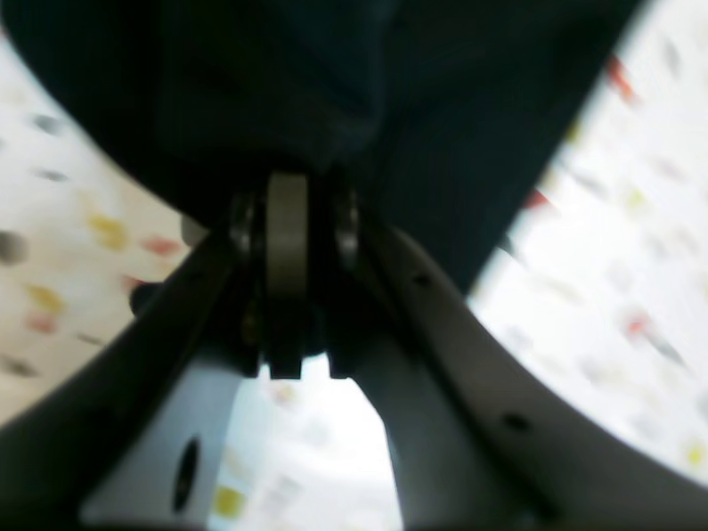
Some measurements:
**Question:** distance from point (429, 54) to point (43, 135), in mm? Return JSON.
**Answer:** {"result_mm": 145}

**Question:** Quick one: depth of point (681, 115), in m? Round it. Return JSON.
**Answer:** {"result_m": 0.20}

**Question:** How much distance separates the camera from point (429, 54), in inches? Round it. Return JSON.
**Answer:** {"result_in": 7}

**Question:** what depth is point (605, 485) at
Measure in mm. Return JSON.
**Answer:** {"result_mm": 52}

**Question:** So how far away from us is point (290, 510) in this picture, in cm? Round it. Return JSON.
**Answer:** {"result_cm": 19}

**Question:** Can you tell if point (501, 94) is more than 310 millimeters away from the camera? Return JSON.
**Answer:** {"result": false}

